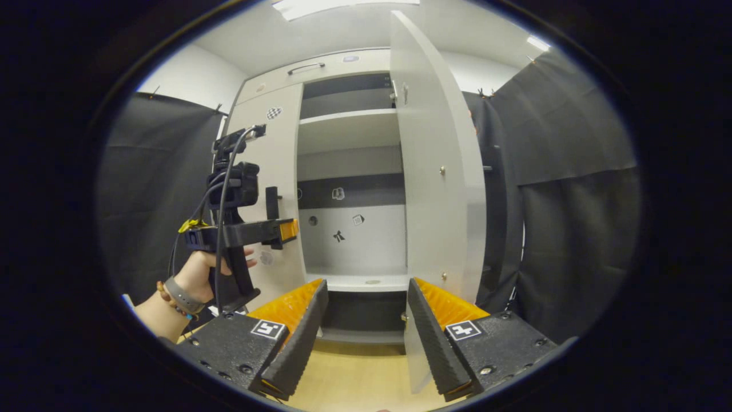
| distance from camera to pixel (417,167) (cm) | 12.8 |
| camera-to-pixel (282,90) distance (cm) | 18.2 |
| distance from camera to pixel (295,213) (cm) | 18.8 |
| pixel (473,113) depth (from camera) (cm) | 39.9 |
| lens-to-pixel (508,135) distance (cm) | 36.5 |
